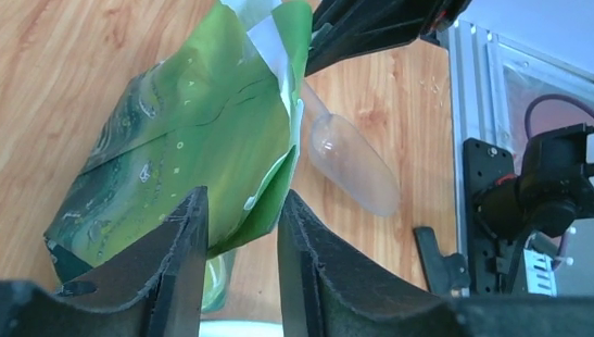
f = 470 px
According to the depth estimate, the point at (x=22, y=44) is forty-three centimetres from the camera.
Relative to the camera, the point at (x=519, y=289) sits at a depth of fifty-five centimetres.
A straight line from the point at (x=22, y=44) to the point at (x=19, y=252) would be twenty-one centimetres long.
